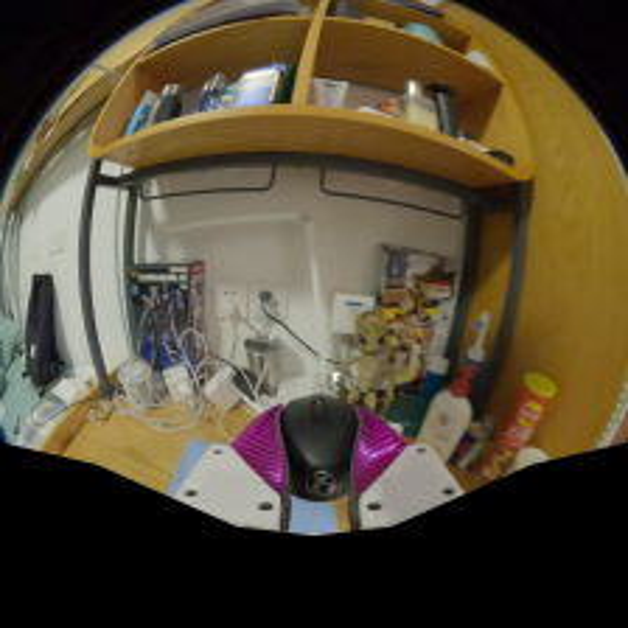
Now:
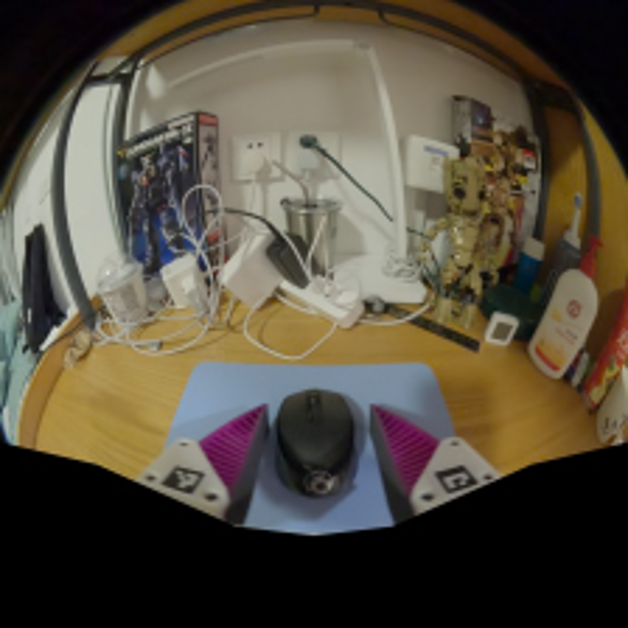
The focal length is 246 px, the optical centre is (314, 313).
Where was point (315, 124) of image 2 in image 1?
[272, 276]
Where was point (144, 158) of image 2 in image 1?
[152, 287]
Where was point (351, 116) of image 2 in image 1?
[297, 275]
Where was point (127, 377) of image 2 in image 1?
[144, 440]
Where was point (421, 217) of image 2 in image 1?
[346, 349]
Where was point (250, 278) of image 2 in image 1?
[223, 394]
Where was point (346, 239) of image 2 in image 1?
[290, 364]
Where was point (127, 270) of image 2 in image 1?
[140, 368]
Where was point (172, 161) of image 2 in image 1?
[172, 298]
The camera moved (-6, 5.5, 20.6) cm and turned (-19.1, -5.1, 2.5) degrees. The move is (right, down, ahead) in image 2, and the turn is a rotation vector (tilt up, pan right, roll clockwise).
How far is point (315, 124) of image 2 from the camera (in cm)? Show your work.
Same point in image 1: (272, 276)
Lens distortion: too large to triangulate
Depth ≈ 31.2 cm
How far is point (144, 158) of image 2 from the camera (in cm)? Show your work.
Same point in image 1: (152, 287)
Lens distortion: too large to triangulate
Depth ≈ 26.4 cm
